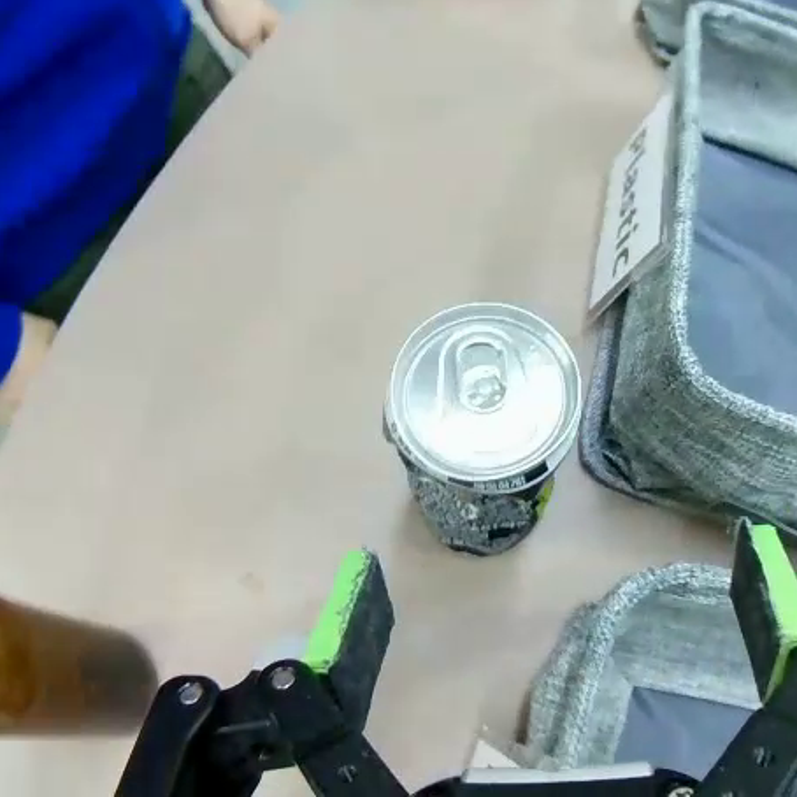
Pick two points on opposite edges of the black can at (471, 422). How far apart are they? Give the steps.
True size ≈ 5.3 cm
Edges: (388, 387), (562, 460)
Size in the image = sqrt((562 - 388)^2 + (460 - 387)^2) = 189 px
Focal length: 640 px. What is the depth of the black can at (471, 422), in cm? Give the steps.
Depth = focal length * true size / size in the image = 640 * 5.3 / 189 = 17.9 cm
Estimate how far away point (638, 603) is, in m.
0.204
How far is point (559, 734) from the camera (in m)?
0.176
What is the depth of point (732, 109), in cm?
36.9
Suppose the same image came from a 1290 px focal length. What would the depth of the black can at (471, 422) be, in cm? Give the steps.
Depth = focal length * true size / size in the image = 1290 * 5.3 / 189 = 36.2 cm
